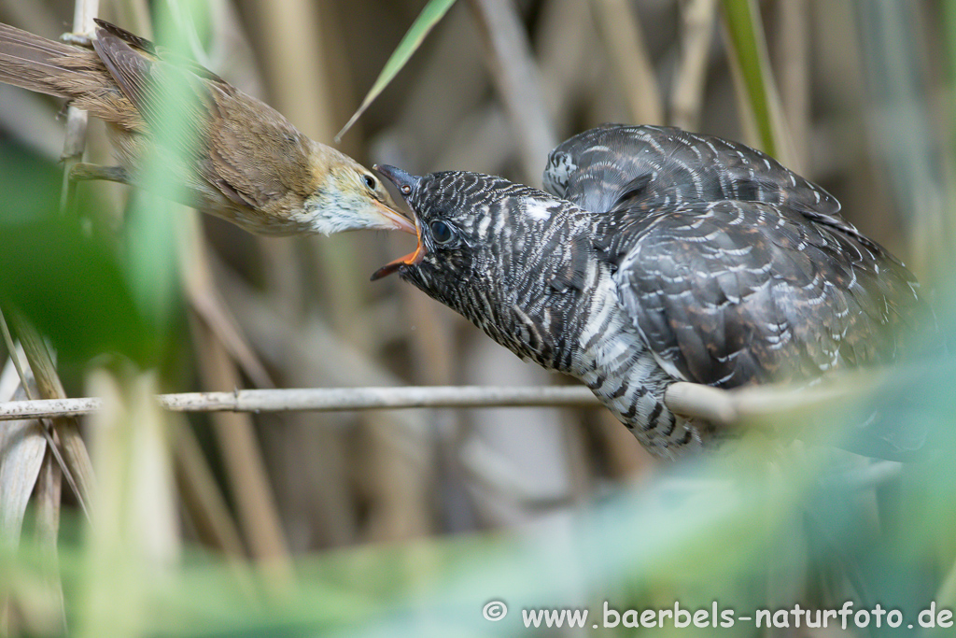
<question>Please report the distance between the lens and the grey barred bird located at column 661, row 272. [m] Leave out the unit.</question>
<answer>0.234</answer>
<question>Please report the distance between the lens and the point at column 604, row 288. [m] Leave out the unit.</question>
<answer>0.248</answer>
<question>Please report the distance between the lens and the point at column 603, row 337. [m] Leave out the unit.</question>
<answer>0.243</answer>
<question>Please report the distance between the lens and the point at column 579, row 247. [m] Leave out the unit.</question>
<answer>0.253</answer>
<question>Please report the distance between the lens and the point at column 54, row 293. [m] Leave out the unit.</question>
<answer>0.109</answer>
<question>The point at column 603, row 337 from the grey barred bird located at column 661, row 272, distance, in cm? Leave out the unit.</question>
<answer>2.3</answer>
